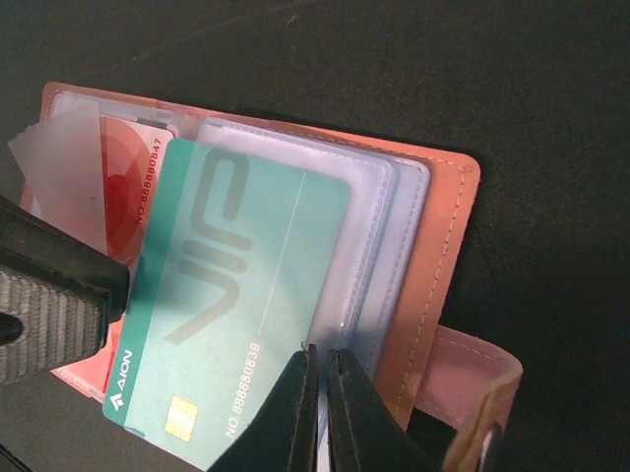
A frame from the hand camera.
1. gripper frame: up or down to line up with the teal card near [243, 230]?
up
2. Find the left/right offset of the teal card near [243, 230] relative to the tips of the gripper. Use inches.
0.8 inches left
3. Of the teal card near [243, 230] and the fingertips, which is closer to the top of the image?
the teal card near [243, 230]
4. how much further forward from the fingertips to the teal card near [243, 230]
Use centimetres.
2.0 centimetres
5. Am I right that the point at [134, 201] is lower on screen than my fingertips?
no
